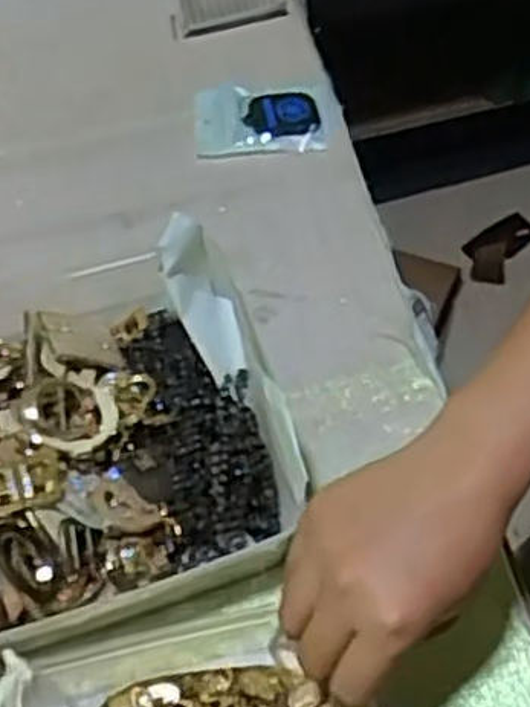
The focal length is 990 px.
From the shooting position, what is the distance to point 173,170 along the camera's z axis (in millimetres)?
678

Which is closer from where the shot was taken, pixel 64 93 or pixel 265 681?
pixel 265 681

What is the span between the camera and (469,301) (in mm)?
1395

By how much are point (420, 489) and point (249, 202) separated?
31.3 cm

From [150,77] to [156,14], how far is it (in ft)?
0.156

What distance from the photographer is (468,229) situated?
4.807ft

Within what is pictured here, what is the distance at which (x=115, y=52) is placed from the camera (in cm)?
74.2

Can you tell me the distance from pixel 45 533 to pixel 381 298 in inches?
9.68

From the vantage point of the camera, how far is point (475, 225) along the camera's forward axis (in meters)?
1.467

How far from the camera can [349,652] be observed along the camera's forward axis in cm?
38.9

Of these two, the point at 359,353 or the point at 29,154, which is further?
the point at 29,154

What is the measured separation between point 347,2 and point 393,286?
469 millimetres

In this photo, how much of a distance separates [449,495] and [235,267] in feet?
0.936

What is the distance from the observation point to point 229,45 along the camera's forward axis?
0.752 meters

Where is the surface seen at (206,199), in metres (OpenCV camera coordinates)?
(-0.039, -0.104, 0.665)

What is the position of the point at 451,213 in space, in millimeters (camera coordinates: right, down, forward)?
(281, -212, 1473)

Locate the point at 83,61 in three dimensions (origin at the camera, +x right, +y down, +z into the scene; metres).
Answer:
(-0.135, -0.218, 0.743)

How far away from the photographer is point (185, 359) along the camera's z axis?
55.8 cm

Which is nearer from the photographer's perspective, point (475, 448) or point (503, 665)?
point (475, 448)

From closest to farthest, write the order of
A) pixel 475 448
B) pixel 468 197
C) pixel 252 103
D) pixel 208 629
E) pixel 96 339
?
pixel 475 448
pixel 208 629
pixel 96 339
pixel 252 103
pixel 468 197

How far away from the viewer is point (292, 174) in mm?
672

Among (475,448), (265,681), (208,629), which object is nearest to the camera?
(475,448)

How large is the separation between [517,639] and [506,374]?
0.171 m
